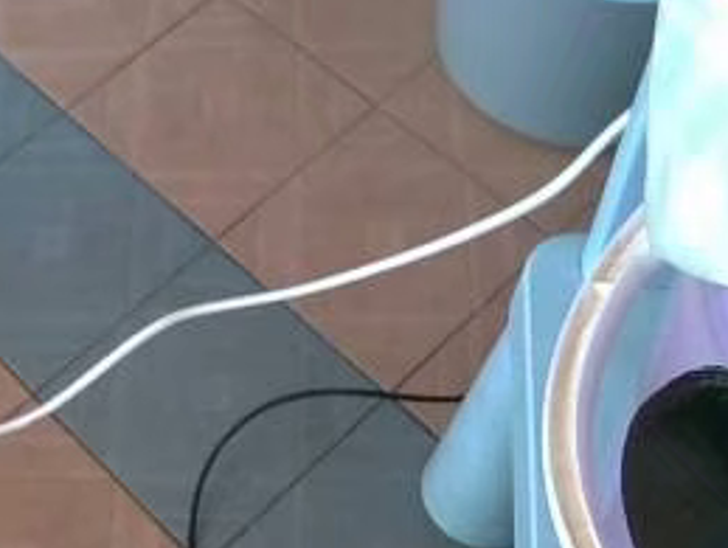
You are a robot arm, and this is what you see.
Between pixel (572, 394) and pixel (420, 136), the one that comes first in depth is pixel (572, 394).
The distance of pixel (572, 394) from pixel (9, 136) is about 72 cm.
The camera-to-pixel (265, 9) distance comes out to 104 cm.
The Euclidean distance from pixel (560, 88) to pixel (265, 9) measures 28 cm.
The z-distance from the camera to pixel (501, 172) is 97 cm.
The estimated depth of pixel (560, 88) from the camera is 93 cm.
